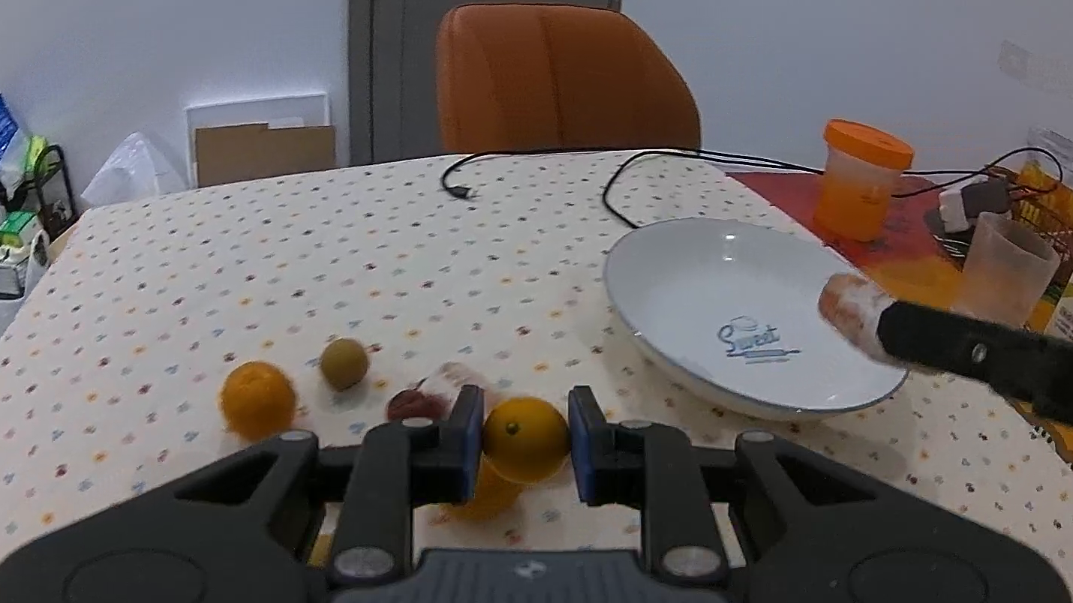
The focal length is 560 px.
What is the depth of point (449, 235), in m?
0.434
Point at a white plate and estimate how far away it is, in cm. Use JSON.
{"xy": [686, 284], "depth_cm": 38.0}
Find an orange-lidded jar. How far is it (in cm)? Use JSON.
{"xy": [862, 179], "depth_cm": 48.2}
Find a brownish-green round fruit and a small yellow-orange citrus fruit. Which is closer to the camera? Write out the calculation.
Brownish-green round fruit: pixel (344, 363), depth ≈ 27.5 cm
Small yellow-orange citrus fruit: pixel (526, 438), depth ≈ 12.5 cm
Compare the depths: 12.5 < 27.5
Closer: small yellow-orange citrus fruit
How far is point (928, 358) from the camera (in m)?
0.130
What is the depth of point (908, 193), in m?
0.675
